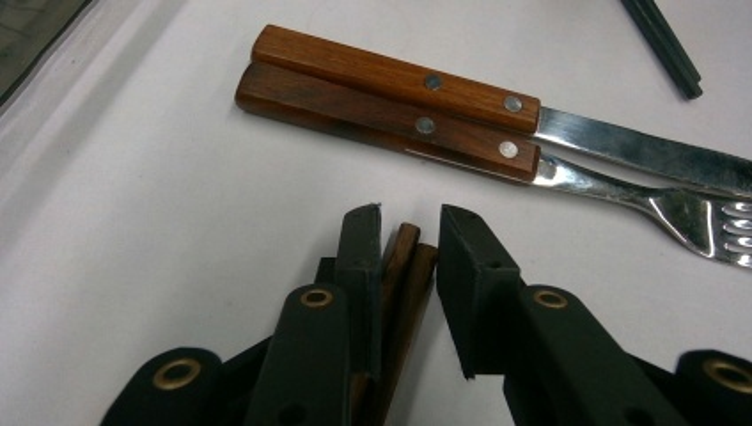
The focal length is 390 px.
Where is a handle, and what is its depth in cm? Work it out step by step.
Pixel: (403, 82)
Opposite edges: (257, 41), (535, 118)
Apparent size = √((535 - 257)² + (118 - 41)²) = 288 px
Real size ≈ 9.5 cm
Depth = focal length × real size / apparent size = 390 × 9.5 / 288 = 12.9 cm
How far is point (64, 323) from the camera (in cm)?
10.3
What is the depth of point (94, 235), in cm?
11.2
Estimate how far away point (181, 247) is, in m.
0.113
